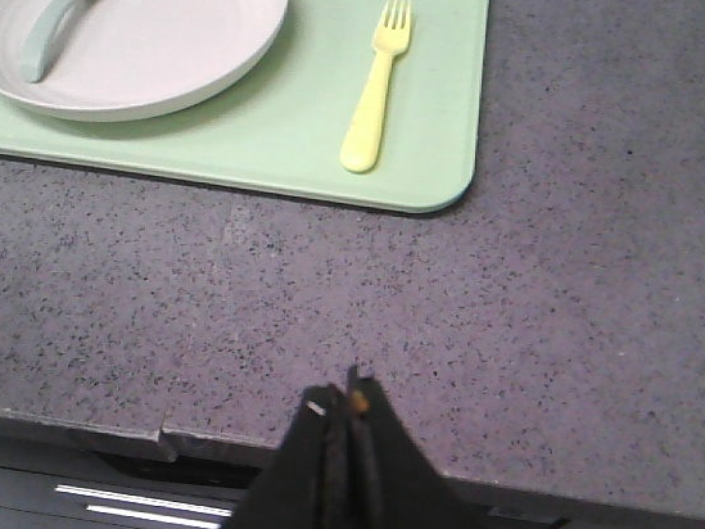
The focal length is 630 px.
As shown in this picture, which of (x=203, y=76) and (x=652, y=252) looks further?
(x=203, y=76)

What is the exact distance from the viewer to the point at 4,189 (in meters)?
0.372

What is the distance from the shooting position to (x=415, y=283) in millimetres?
344

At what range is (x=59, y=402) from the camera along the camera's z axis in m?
0.304

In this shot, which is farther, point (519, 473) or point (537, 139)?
point (537, 139)

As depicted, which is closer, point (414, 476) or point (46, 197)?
point (414, 476)

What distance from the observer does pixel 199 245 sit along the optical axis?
35.4 centimetres

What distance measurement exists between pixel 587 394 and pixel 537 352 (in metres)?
0.030

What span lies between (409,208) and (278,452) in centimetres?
27.8

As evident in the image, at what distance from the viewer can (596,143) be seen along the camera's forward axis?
1.313 ft

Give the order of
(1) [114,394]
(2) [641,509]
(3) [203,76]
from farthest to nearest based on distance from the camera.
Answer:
1. (3) [203,76]
2. (1) [114,394]
3. (2) [641,509]

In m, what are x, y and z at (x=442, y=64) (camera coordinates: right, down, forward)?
(0.061, -0.137, 0.436)

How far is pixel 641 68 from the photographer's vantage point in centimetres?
43.9

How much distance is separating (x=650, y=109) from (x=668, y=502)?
0.816ft

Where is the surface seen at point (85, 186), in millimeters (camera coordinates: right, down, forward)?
(-160, -46, 375)

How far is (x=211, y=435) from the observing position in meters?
0.297

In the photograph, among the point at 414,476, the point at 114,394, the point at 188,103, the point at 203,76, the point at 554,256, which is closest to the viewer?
the point at 414,476

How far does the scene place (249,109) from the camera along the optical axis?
16.18 inches

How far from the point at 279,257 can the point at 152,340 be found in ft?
0.265

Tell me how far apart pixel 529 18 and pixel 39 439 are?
0.421 metres

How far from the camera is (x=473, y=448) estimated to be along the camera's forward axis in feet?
0.973

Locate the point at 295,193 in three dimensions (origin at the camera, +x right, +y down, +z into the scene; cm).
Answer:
(-3.3, -4.1, 36.3)

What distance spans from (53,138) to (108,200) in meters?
0.063
